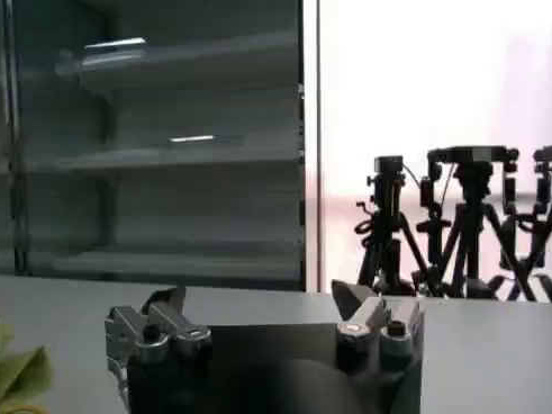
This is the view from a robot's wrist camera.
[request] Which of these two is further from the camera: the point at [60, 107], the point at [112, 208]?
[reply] The point at [112, 208]
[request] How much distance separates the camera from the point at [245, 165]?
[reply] Approximately 1.49 m
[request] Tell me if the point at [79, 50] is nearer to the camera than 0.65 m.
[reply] No
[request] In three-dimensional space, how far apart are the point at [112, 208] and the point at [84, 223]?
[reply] Approximately 0.16 m
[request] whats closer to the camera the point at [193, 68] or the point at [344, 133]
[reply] The point at [193, 68]
